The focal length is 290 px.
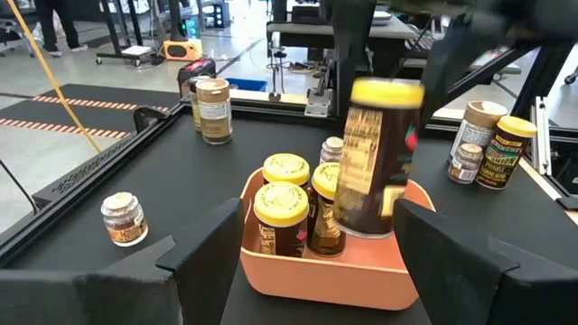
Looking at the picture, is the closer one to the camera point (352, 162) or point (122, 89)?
point (352, 162)

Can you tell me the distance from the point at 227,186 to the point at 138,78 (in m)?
3.659

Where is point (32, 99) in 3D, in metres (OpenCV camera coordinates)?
(-2.556, -0.650, 2.854)

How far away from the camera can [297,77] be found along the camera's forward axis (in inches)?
142.96

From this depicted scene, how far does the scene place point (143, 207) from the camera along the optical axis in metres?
0.410

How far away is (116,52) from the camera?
12.525ft

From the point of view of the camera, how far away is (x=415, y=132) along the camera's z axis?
19.3 cm

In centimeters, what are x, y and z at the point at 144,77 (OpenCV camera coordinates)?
(-177.2, -106.5, 349.8)

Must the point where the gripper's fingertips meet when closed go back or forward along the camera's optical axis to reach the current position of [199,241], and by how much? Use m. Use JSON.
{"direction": "back", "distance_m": 0.038}

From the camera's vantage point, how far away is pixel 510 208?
43.7cm

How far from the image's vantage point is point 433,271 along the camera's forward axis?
8.2cm

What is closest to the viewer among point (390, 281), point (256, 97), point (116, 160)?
point (390, 281)

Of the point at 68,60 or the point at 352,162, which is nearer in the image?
the point at 352,162

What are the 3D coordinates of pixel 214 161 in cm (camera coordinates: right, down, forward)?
(-13.5, -0.8, 51.5)

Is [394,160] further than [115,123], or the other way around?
[115,123]

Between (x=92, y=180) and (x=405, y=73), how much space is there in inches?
34.69

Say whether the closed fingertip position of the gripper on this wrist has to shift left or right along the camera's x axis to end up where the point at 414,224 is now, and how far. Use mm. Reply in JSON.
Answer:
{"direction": "right", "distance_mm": 28}

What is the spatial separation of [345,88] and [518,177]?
481 mm

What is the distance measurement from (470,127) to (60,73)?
4.454 meters

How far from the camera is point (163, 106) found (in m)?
2.813

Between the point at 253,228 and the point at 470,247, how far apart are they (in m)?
0.274

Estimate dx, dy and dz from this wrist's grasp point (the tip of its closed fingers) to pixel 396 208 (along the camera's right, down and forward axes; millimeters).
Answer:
(28, -3, -4)

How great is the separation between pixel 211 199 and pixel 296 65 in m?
3.588

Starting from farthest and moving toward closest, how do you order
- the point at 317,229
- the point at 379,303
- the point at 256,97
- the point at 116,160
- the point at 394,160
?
the point at 256,97 > the point at 116,160 > the point at 317,229 > the point at 379,303 > the point at 394,160

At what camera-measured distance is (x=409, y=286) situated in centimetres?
24.3

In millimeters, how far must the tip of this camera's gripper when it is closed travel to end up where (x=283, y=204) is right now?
152

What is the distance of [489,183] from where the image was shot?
47.5 cm
